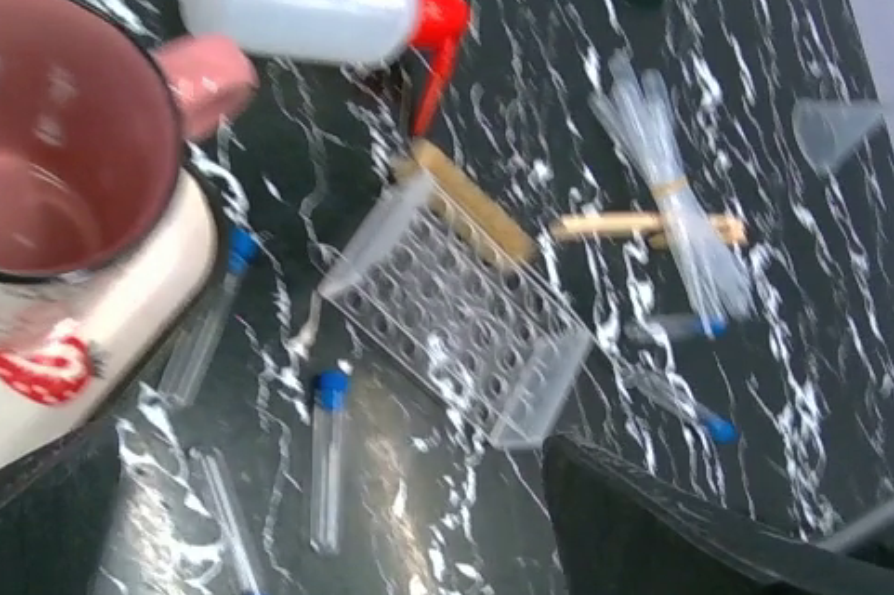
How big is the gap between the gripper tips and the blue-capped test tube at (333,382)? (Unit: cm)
19.8
